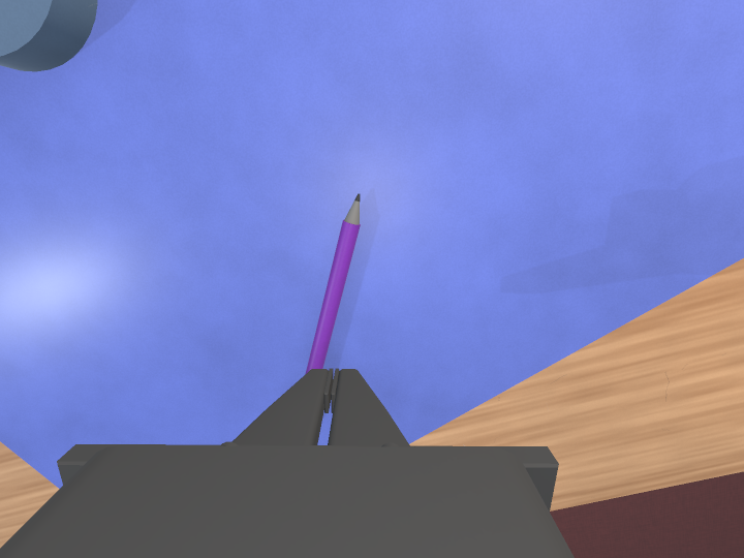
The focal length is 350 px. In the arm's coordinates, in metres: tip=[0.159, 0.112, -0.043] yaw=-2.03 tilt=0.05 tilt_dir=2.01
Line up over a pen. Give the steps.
Pen: at (335, 286)
Where the gripper would land: (347, 318)
Gap right in the picture ~ -0.004 m
Gap up in the picture ~ 0.020 m
Picture right, in the arm's axes = (cos(yaw), sin(yaw)) = (cos(-2.03), sin(-2.03)) = (-0.443, -0.896)
Picture up, in the arm's axes = (-sin(yaw), cos(yaw)) = (0.896, -0.443)
Move = gap right * picture right + gap up * picture up = -0.004 * (-0.443, -0.896) + 0.020 * (0.896, -0.443) = (0.020, -0.005) m
Goal = tip + move = (0.159, 0.112) + (0.020, -0.005) = (0.179, 0.107) m
Distance to move = sqrt(0.020**2 + (-0.005)**2) = 0.021 m
Lined up to begin with (within 0.02 m)? 0.021 >= 0.02, so no
